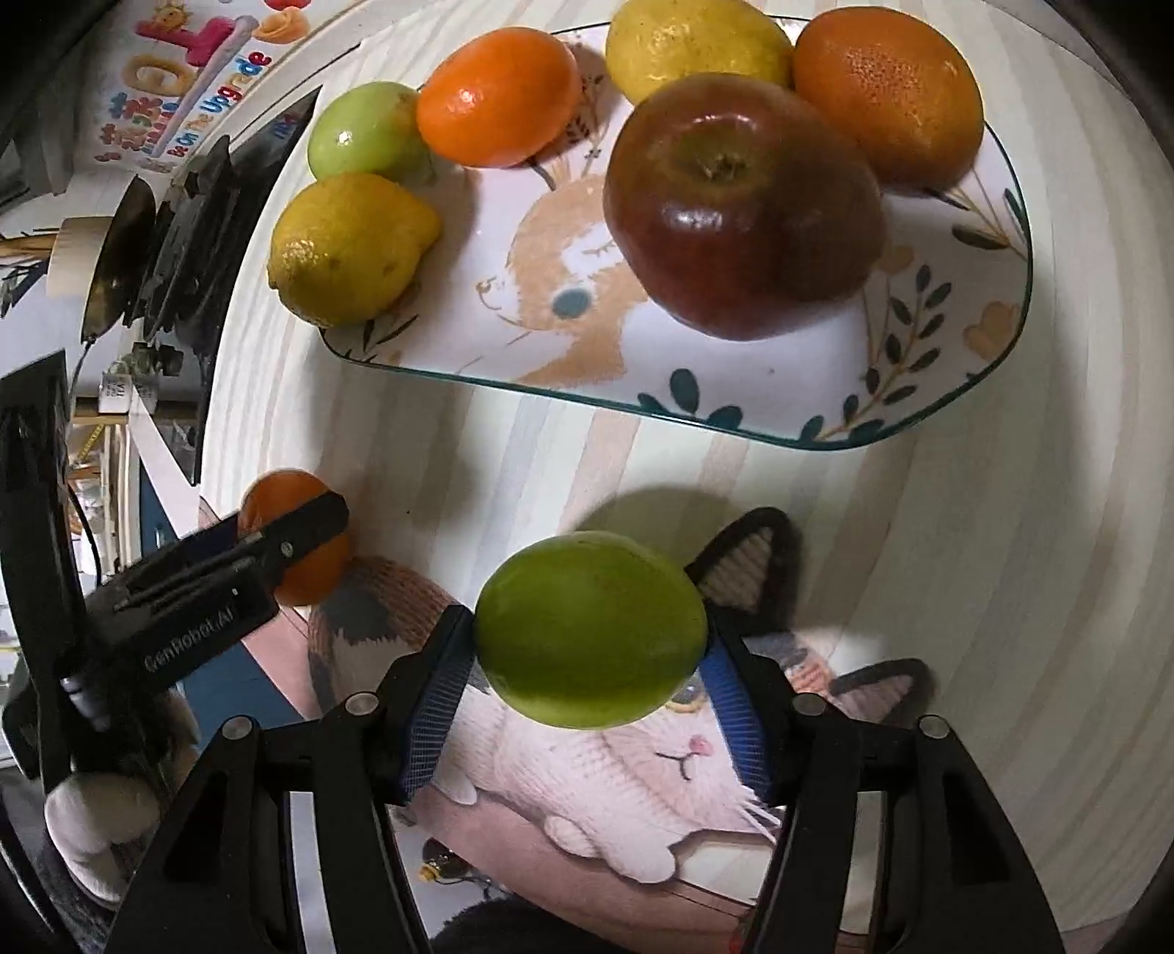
The green fruit seen at [593, 627] is approximately 53mm in width.
